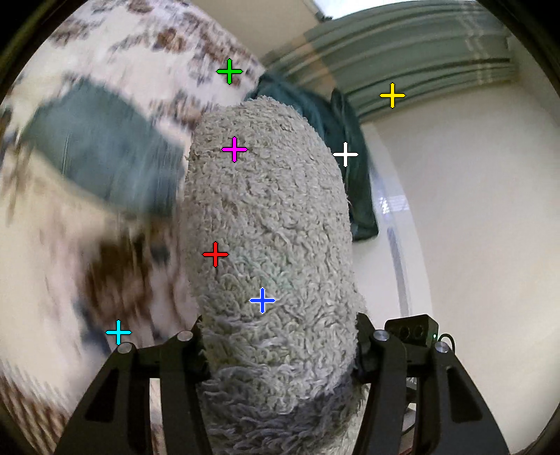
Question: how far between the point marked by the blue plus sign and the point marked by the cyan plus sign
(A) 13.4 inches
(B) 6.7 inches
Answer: (A)

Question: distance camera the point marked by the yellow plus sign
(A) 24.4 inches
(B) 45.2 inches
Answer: (B)

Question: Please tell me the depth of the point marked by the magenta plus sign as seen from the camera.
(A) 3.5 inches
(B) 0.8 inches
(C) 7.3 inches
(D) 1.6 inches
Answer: (A)

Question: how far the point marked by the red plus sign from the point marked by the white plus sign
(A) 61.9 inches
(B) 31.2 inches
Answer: (B)

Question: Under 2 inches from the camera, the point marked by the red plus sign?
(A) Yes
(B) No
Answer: (B)

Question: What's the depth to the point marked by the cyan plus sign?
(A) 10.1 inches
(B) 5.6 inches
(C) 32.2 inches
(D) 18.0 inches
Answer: (A)

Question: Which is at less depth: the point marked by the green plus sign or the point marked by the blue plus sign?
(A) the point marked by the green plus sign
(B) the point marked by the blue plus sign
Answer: (B)

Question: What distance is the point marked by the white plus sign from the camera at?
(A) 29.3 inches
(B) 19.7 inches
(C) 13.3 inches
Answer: (A)

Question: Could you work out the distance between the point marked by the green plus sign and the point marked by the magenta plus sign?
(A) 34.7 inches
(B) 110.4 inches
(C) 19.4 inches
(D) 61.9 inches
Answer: (A)

